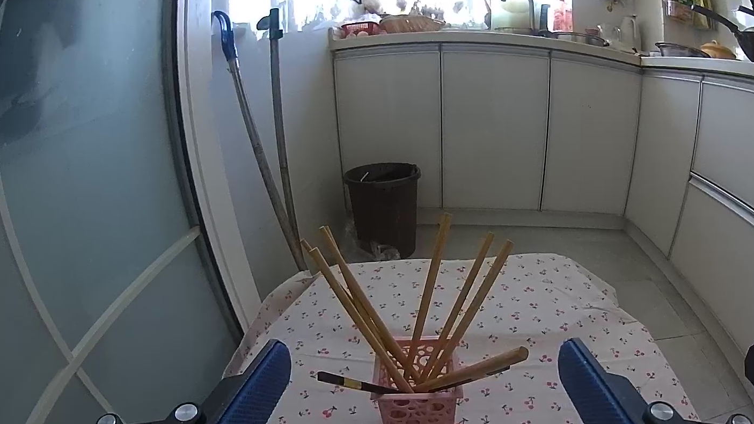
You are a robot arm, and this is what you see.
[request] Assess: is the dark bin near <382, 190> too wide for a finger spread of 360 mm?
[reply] No
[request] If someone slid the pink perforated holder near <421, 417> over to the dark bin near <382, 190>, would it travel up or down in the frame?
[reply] Up
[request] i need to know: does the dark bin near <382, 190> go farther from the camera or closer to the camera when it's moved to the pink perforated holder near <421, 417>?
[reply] Closer
